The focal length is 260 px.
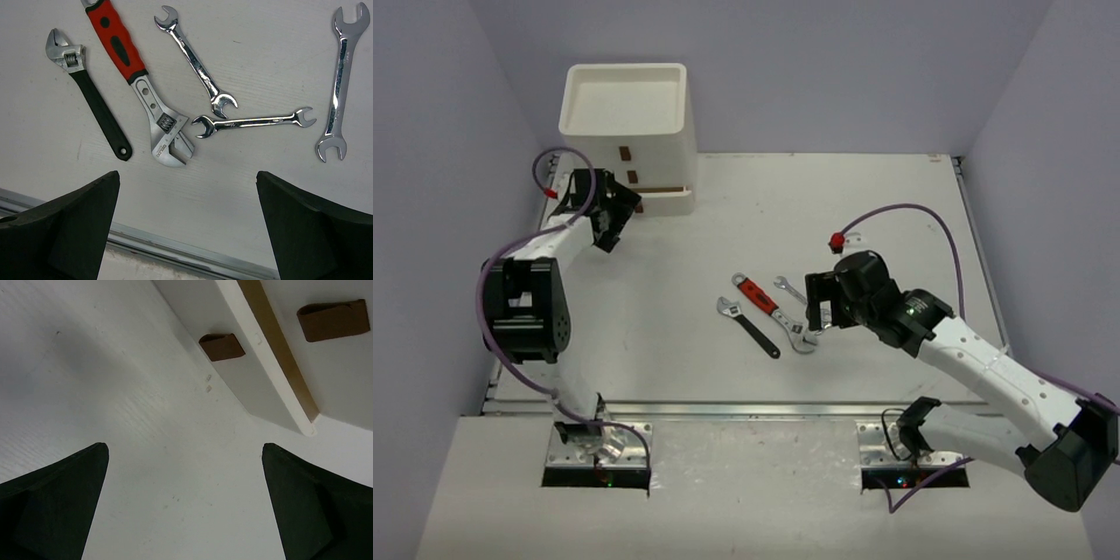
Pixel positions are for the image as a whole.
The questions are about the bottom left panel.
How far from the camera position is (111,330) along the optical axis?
0.651ft

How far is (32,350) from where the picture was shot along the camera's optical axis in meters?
0.178

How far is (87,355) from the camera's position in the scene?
0.196m

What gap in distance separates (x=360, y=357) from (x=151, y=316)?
0.154m

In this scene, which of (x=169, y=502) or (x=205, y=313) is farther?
(x=169, y=502)

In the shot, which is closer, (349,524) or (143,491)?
(349,524)

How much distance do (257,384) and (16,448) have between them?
19.5cm

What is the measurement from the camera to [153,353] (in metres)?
0.222

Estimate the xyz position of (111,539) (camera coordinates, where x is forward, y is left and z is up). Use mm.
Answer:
(256, 74, -118)

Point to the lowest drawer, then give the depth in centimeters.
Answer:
[246,383], 23.6 centimeters

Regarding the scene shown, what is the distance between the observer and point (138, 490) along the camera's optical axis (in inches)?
10.09

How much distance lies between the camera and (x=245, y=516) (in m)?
0.358

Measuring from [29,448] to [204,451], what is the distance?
6.47 inches

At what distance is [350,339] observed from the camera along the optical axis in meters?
0.149

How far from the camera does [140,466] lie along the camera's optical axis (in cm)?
24.9

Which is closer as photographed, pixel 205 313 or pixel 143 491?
pixel 205 313

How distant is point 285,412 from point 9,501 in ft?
0.692

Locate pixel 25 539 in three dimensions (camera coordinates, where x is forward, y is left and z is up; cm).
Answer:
(7.9, 4.9, -3.6)
